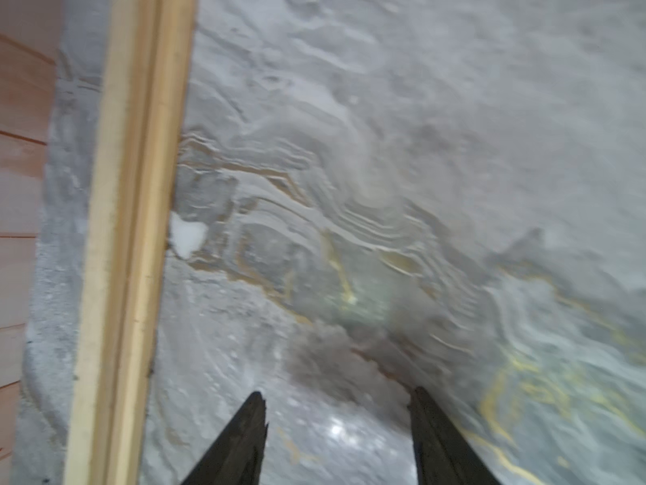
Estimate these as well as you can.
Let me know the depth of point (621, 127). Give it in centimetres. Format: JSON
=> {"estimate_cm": 7.5}
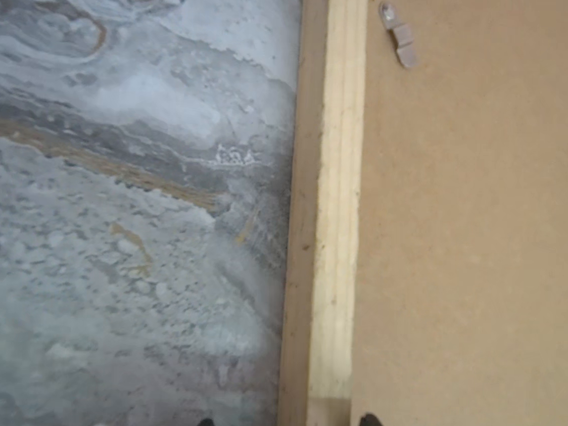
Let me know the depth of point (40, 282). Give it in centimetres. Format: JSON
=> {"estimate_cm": 8.6}
